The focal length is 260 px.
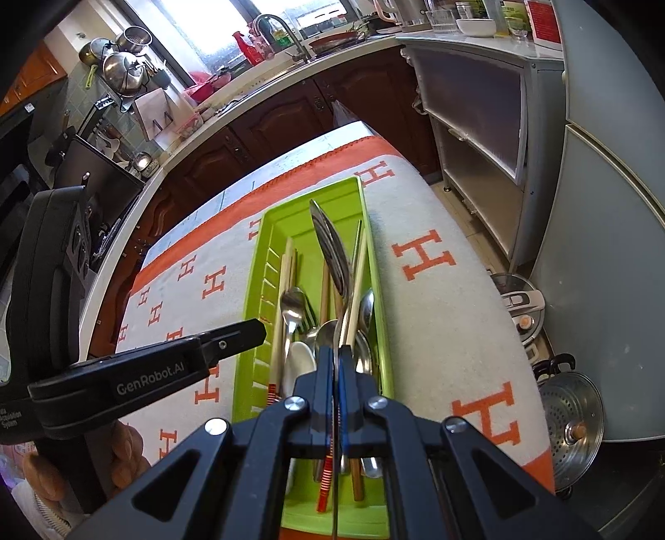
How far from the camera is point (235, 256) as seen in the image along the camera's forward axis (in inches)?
13.51

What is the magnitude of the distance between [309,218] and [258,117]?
31.03 inches

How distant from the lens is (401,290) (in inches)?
8.21

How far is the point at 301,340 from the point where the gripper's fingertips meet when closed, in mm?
75

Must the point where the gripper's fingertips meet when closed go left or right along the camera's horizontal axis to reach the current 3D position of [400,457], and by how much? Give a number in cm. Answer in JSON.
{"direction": "right", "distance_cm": 1.7}

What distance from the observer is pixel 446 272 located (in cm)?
19.8

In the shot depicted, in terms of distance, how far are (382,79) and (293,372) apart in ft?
3.323

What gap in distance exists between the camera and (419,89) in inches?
27.76

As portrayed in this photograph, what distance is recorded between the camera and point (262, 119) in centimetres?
78.5

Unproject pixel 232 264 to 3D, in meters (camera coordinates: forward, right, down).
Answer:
(0.336, -0.142, -0.030)

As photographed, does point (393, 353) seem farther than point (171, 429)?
No

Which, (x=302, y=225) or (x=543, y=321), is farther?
(x=543, y=321)

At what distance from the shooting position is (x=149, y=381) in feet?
0.206

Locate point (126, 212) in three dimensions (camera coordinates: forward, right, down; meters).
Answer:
(0.674, -0.763, -0.271)

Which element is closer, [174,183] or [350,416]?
[350,416]

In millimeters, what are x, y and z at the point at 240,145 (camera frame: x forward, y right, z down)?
(847, -370, -559)

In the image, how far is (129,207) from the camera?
0.697 metres

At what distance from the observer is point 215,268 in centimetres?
35.2

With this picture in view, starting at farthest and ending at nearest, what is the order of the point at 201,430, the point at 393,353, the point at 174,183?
the point at 174,183 → the point at 393,353 → the point at 201,430

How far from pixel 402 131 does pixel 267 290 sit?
98.1cm

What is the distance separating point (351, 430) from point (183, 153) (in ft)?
3.708

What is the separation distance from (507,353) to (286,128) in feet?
3.268

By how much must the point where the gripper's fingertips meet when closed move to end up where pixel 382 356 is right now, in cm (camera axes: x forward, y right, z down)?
(1.1, 2.8, 0.4)

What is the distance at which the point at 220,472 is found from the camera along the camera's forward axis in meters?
0.052

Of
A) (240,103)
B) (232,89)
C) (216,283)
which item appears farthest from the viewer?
(232,89)

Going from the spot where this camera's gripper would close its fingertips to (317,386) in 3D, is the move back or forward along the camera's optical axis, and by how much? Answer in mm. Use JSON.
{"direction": "back", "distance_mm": 38}

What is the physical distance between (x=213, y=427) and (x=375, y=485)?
0.137m
